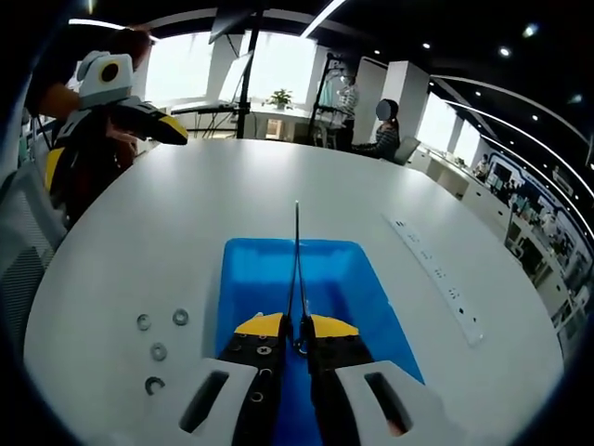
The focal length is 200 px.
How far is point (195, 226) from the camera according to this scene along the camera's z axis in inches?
9.21

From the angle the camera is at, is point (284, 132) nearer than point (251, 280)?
No

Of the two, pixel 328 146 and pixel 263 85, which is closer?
pixel 328 146

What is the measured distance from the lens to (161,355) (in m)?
0.102

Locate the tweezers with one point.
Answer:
(297, 270)

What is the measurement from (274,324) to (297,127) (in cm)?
279.9

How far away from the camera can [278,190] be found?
13.81 inches

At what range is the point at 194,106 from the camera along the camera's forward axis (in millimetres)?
564

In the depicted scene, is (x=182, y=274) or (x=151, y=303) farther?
(x=182, y=274)

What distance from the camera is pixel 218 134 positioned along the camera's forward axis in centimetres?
340.7

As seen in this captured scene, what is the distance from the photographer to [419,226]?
0.355 meters

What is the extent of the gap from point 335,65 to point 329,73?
11.4cm

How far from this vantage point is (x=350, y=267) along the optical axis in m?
0.182

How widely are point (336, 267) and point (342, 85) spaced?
1936mm

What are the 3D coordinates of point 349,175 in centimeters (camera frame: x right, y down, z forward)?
(13.8, -14.0, 50.4)

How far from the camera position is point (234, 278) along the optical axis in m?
0.169

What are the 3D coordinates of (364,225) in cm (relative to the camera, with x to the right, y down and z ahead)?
(11.0, -0.3, 31.3)

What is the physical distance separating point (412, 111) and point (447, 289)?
168.79 inches
